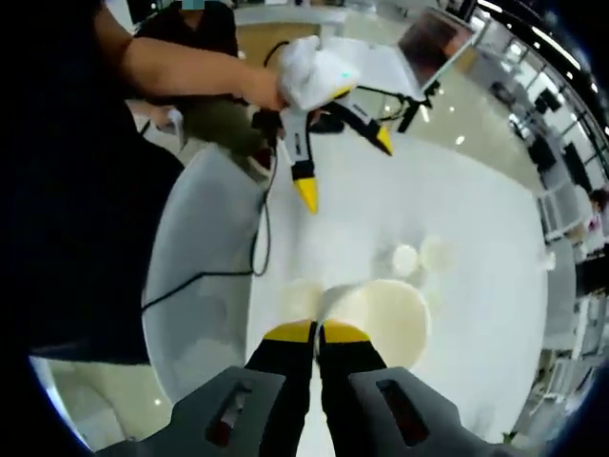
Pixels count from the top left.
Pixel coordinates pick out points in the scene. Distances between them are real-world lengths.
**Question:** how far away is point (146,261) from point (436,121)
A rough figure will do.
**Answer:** They're about 265 cm apart.

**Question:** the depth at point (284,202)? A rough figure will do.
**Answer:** About 41 cm from the camera.

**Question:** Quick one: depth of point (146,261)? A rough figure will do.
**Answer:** Its depth is about 20 cm.

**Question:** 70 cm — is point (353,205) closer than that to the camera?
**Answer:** Yes.

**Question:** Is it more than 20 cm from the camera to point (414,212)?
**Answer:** Yes.

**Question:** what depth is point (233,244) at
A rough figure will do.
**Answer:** 36 cm from the camera.

